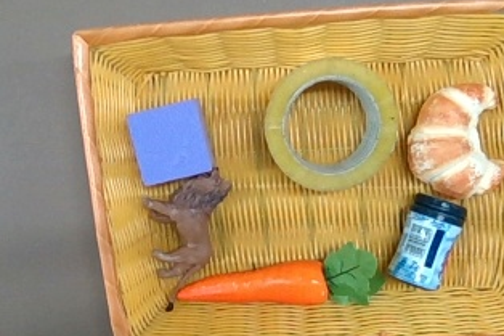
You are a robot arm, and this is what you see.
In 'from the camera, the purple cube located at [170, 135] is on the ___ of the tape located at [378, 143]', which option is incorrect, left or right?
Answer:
Right
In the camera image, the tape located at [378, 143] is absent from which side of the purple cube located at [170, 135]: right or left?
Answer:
Left
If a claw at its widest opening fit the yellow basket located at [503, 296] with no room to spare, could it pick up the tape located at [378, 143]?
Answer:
Yes
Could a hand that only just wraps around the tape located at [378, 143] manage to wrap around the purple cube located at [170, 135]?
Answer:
Yes
